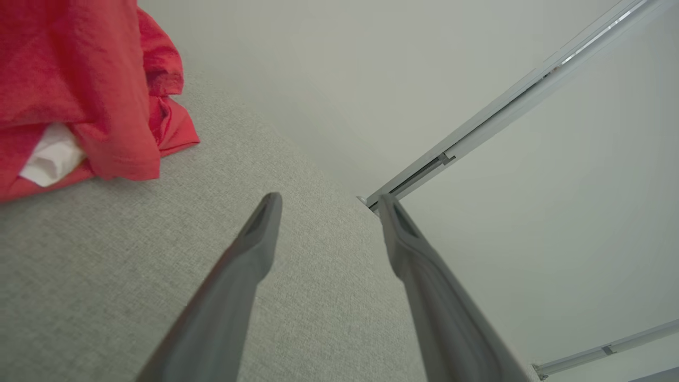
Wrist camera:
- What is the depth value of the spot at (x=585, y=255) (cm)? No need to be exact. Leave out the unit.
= 78
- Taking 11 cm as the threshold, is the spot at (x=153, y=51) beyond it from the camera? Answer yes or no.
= Yes
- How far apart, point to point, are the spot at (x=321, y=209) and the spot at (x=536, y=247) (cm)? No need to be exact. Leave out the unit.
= 80
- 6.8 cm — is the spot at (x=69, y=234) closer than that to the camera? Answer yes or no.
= No
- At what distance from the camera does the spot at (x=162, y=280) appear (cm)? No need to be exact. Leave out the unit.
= 16
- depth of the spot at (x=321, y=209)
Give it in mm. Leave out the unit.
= 331
